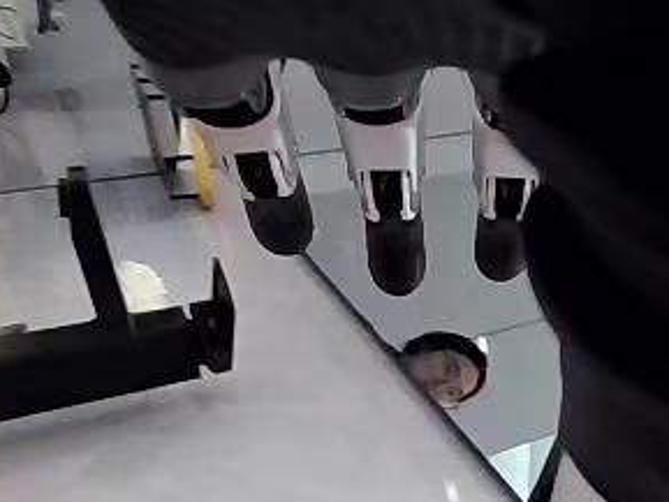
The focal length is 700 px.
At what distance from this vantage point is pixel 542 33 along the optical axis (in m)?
0.059

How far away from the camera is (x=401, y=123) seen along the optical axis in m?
0.175

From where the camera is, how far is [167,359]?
0.549m

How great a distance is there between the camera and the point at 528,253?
0.076 m

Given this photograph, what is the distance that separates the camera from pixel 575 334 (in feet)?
0.220

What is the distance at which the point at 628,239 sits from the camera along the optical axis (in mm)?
56

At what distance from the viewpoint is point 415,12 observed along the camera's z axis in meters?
0.072

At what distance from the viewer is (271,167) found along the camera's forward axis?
18.3cm

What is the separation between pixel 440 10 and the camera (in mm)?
70
